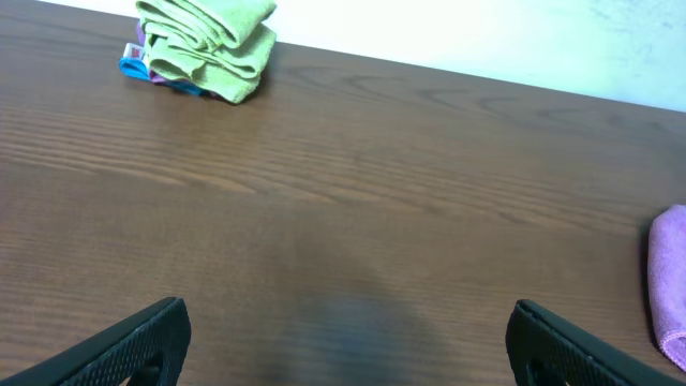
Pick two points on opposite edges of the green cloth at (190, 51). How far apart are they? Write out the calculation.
True size ~ 13.8 cm
Endpoints: (146, 51), (269, 51)
Size in the image = 269 - 146 = 123 px
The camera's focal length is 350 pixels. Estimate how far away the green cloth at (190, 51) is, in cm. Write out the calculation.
Depth = focal length * true size / size in the image = 350 * 13.8 / 123 = 39.3 cm
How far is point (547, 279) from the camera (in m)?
0.30
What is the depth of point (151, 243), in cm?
26.0
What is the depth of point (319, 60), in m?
0.54
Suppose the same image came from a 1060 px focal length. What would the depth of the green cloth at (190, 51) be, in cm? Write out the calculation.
Depth = focal length * true size / size in the image = 1060 * 13.8 / 123 = 118.9 cm
